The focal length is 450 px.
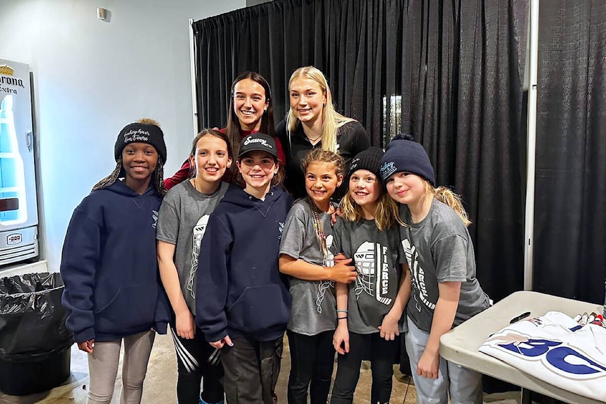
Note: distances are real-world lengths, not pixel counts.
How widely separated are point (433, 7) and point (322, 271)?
142 centimetres

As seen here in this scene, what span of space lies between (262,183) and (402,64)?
3.68ft

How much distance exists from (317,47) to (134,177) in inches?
54.7

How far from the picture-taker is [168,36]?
123 inches

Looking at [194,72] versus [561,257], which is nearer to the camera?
[561,257]

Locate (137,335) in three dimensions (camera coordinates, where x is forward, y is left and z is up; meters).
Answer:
(1.60, 0.59, -0.48)

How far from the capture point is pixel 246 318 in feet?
4.86

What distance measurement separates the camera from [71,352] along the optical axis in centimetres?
253

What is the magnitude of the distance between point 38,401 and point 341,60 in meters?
2.29

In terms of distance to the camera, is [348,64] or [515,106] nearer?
[515,106]

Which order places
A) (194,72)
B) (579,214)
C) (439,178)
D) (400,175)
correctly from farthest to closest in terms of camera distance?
1. (194,72)
2. (439,178)
3. (579,214)
4. (400,175)

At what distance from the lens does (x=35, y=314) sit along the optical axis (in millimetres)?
2076

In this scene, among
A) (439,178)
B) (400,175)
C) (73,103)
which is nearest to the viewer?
(400,175)

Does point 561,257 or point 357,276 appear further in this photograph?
point 561,257

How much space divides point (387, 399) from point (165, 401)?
1.10 m

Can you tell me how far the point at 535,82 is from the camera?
188 cm

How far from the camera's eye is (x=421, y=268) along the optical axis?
1.42 meters

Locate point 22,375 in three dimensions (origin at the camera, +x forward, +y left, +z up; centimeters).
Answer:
(214, 135, -83)

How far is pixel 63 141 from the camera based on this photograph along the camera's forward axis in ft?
12.1

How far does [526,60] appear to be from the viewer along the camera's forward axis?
194 cm

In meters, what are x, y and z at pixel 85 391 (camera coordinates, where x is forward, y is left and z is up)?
(2.24, 1.09, -0.95)

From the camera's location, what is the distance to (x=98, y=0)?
3375 millimetres

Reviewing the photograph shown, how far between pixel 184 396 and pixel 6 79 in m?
2.94
